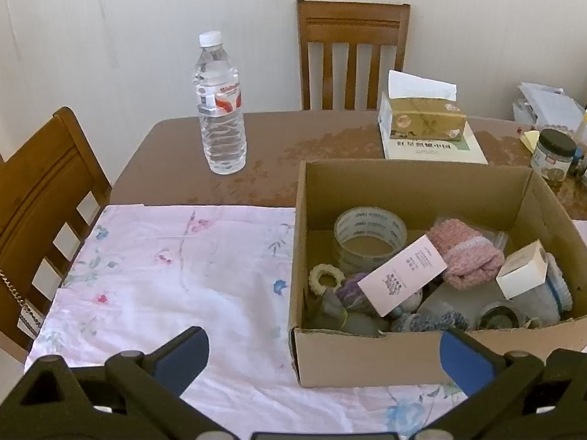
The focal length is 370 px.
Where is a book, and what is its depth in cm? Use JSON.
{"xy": [435, 150], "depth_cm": 57.7}
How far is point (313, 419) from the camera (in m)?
0.30
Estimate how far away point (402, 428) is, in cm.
29.9
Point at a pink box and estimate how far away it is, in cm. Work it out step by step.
Position in the image: (404, 274)
Opposite edges: (369, 300), (437, 251)
Apparent size = sqrt((437 - 369)^2 + (300 - 251)^2) = 84 px
Physical size ≈ 7.8 cm
Depth = focal length * physical size / apparent size = 370 * 7.8 / 84 = 34.4 cm
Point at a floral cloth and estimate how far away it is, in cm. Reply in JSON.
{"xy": [179, 277], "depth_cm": 41.0}
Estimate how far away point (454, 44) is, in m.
1.18
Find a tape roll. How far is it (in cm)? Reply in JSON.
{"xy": [369, 237], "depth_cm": 46.2}
